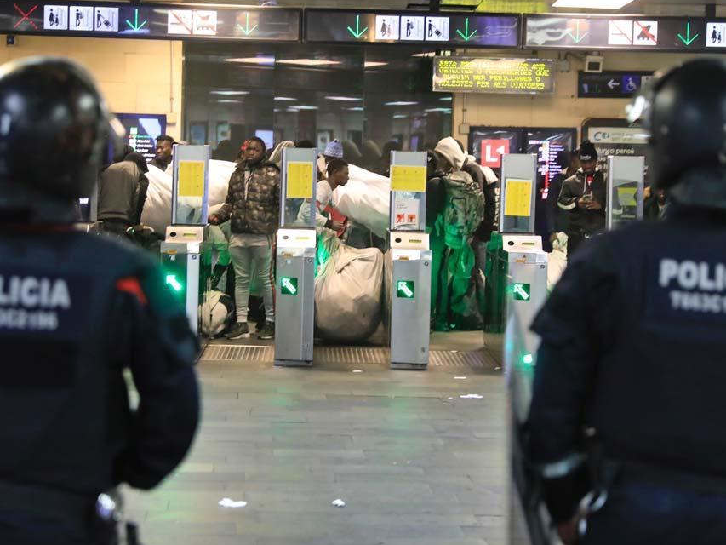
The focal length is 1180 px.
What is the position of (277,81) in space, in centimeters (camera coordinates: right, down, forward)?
(-118, -262, 1624)

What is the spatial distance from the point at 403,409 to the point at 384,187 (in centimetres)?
431

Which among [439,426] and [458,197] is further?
[458,197]

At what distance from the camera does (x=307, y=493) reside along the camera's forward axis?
564 cm

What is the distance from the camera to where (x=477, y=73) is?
52.1 ft

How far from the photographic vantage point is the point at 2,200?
2236 millimetres

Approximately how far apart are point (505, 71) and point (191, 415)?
14.1 metres

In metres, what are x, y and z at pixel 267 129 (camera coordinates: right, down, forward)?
(-1.31, -1.96, 16.26)

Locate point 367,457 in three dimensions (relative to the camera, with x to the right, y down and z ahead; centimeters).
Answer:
(2, 100, 641)

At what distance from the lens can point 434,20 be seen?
31.9 ft

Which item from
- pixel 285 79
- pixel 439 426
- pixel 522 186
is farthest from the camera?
pixel 285 79

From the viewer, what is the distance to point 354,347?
10.8 m

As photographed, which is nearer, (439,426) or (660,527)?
(660,527)

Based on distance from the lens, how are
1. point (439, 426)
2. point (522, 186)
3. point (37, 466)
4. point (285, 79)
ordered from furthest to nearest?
point (285, 79), point (522, 186), point (439, 426), point (37, 466)

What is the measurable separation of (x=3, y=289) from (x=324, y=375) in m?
7.03

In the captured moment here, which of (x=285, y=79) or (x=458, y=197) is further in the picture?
(x=285, y=79)

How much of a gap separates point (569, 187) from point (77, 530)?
9704 mm

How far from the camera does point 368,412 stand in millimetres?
7719

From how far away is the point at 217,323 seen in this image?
11.0 m

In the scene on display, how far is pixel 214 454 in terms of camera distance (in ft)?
21.0

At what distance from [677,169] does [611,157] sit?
7.78m

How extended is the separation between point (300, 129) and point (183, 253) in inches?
270

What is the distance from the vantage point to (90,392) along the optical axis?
221 cm
